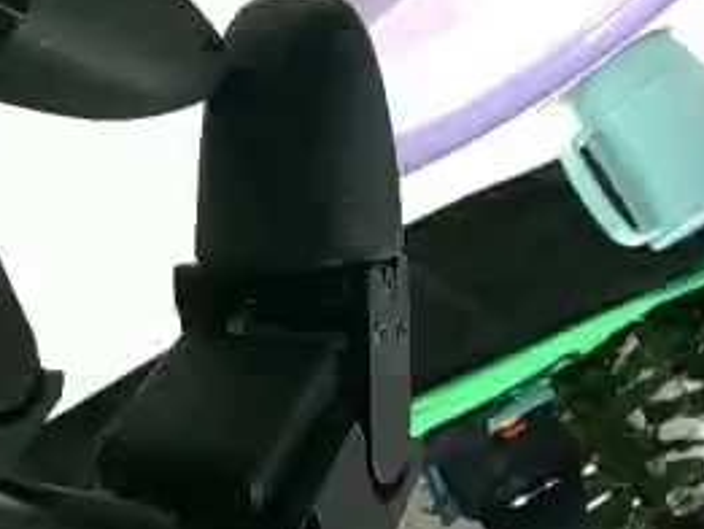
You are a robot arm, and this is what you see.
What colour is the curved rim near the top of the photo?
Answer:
Light purple
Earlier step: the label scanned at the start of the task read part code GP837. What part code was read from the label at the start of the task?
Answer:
GP837
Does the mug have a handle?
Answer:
Yes, the mug has a handle.
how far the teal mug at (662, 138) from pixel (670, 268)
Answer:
approx. 0.581 metres
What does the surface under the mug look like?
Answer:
White and black, with a bright green edge
